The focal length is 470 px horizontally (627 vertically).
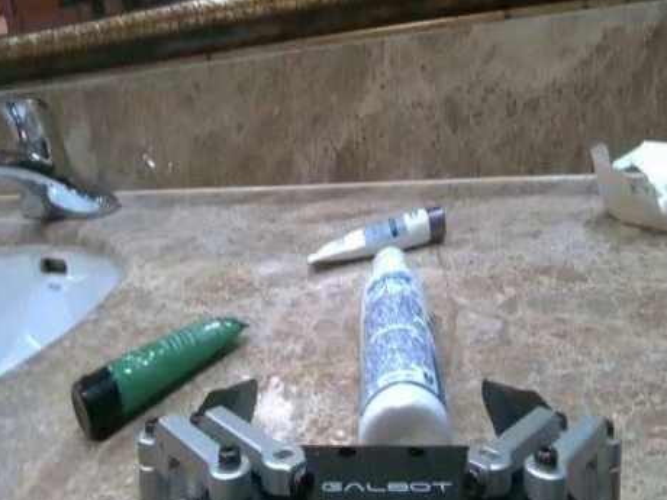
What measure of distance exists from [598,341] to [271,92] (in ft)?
1.354

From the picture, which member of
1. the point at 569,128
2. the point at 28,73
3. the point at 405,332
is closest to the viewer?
the point at 405,332

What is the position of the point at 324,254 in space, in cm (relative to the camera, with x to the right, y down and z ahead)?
(-0.7, 0.3, 38.3)

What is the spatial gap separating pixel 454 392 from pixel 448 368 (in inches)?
0.65

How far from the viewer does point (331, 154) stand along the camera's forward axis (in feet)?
1.822

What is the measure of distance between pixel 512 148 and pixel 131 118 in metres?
0.485

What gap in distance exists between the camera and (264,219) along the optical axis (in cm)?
50.5

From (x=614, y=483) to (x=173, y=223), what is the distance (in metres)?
0.476

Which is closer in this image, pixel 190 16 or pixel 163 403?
pixel 163 403

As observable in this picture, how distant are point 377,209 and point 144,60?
0.350 meters

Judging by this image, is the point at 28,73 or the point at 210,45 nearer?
the point at 210,45

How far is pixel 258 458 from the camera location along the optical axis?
0.441 feet

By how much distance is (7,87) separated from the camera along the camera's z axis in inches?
27.45

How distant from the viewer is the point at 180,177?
2.089 feet

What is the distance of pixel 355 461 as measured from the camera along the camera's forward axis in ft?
0.454

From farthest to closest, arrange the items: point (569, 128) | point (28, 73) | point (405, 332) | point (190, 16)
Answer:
point (28, 73), point (190, 16), point (569, 128), point (405, 332)

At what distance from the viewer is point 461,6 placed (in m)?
0.468

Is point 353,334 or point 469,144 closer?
point 353,334

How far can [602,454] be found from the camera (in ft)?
0.498

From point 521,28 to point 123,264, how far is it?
1.389ft

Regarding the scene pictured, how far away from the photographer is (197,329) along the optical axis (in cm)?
29.3

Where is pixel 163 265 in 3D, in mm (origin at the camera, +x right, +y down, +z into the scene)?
(-157, 11, 440)

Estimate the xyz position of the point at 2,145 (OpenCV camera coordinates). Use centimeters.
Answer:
(-50.5, -12.0, 72.7)
